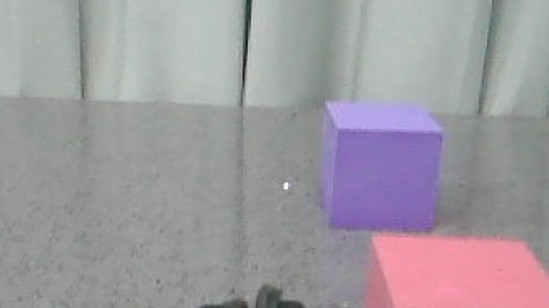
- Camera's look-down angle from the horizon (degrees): 18
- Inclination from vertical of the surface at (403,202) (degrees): 0
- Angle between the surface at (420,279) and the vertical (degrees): 89
